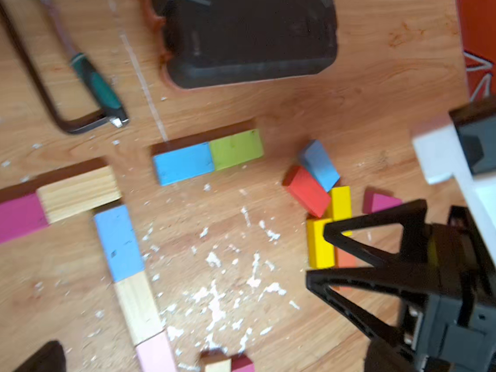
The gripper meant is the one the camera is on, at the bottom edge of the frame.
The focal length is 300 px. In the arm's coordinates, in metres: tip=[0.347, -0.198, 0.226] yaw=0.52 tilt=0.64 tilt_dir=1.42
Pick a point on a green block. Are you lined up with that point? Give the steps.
Green block: at (234, 149)
Where the gripper would land if lowered vertically: (126, 252)
Gap right in the picture ≈ 0.110 m
Gap up in the picture ≈ 0.092 m
Picture right, in the arm's axes = (cos(yaw), sin(yaw)) = (cos(0.52), sin(0.52)) = (0.868, 0.497)
Picture up, in the arm's axes = (-sin(yaw), cos(yaw)) = (-0.497, 0.868)
Move = gap right × picture right + gap up × picture up = 0.110 × (0.868, 0.497) + 0.092 × (-0.497, 0.868) = (0.050, 0.135) m
Target = tip + move = (0.347, -0.198) + (0.050, 0.135) = (0.397, -0.063) m
Length of the move = √(0.050² + 0.135²) = 0.144 m
Lined up (within 0.02 m)? 0.144 ≥ 0.02, so no
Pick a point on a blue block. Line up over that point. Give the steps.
Blue block: at (117, 235)
Where the gripper would land if lowered vertically: (126, 252)
Gap right in the picture ≈ -0.008 m
Gap up in the picture ≈ 0.015 m
Picture right, in the arm's axes = (cos(yaw), sin(yaw)) = (cos(0.52), sin(0.52)) = (0.868, 0.497)
Picture up, in the arm's axes = (-sin(yaw), cos(yaw)) = (-0.497, 0.868)
Move = gap right × picture right + gap up × picture up = -0.008 × (0.868, 0.497) + 0.015 × (-0.497, 0.868) = (-0.014, 0.009) m
Target = tip + move = (0.347, -0.198) + (-0.014, 0.009) = (0.333, -0.189) m
Length of the move = √((-0.014)² + 0.009²) = 0.017 m
Lined up to begin with (within 0.02 m)? 0.017 < 0.02, so yes
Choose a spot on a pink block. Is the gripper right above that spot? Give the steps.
Pink block: at (2, 222)
Where the gripper would land if lowered vertically: (126, 252)
Gap right in the picture ≈ -0.093 m
Gap up in the picture ≈ 0.029 m
Picture right, in the arm's axes = (cos(yaw), sin(yaw)) = (cos(0.52), sin(0.52)) = (0.868, 0.497)
Picture up, in the arm's axes = (-sin(yaw), cos(yaw)) = (-0.497, 0.868)
Move = gap right × picture right + gap up × picture up = -0.093 × (0.868, 0.497) + 0.029 × (-0.497, 0.868) = (-0.095, -0.021) m
Target = tip + move = (0.347, -0.198) + (-0.095, -0.021) = (0.252, -0.219) m
Length of the move = √((-0.095)² + (-0.021)²) = 0.097 m
Lined up (within 0.02 m)? 0.097 ≥ 0.02, so no
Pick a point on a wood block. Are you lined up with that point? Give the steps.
Wood block: at (84, 191)
Where the gripper would land if lowered vertically: (126, 252)
Gap right in the picture ≈ -0.035 m
Gap up in the picture ≈ 0.051 m
Picture right, in the arm's axes = (cos(yaw), sin(yaw)) = (cos(0.52), sin(0.52)) = (0.868, 0.497)
Picture up, in the arm's axes = (-sin(yaw), cos(yaw)) = (-0.497, 0.868)
Move = gap right × picture right + gap up × picture up = -0.035 × (0.868, 0.497) + 0.051 × (-0.497, 0.868) = (-0.056, 0.027) m
Target = tip + move = (0.347, -0.198) + (-0.056, 0.027) = (0.291, -0.171) m
Length of the move = √((-0.056)² + 0.027²) = 0.062 m
Lined up (within 0.02 m)? 0.062 ≥ 0.02, so no
